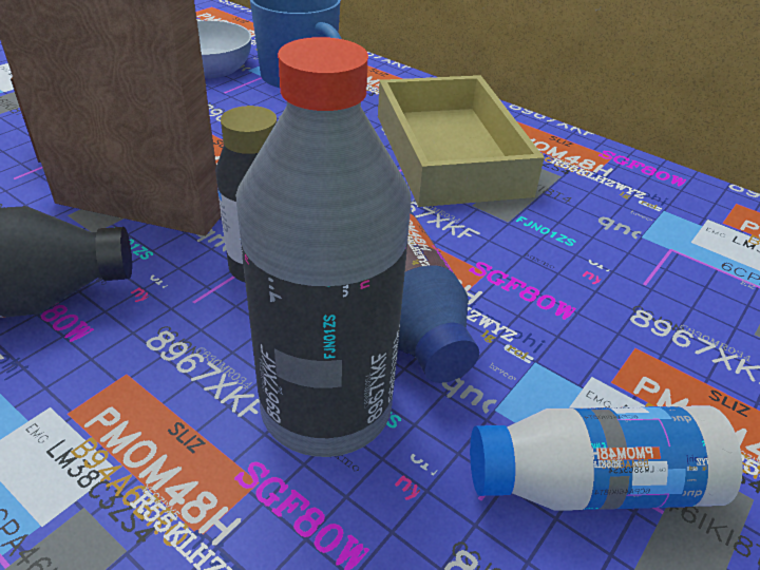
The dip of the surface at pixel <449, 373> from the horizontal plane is 90 deg.
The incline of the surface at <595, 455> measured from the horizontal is 31 deg.
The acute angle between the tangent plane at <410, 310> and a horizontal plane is 49 deg.
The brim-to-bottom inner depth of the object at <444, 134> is 2.8 cm.
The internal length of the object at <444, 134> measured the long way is 13.0 cm.
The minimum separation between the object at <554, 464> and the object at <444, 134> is 21.0 cm.
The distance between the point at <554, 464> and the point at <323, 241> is 13.6 cm.
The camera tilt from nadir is 49 deg.
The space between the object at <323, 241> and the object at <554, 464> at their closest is 4.2 cm.
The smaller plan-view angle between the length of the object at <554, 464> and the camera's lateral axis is 3 deg.
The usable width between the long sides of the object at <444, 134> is 8.0 cm.
